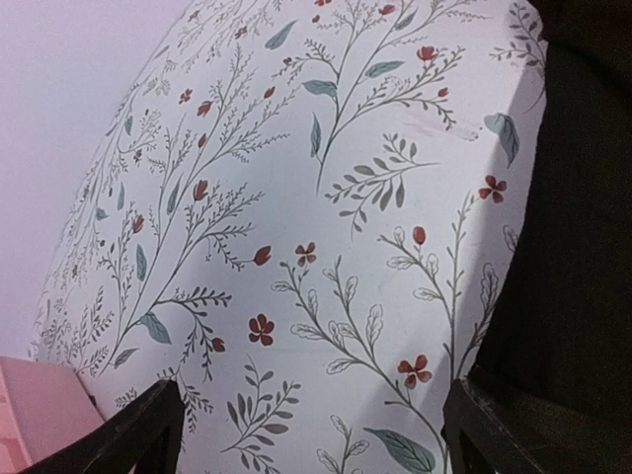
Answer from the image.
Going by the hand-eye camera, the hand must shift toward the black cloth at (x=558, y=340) up.
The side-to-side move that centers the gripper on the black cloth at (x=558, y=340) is 8.4 cm right.
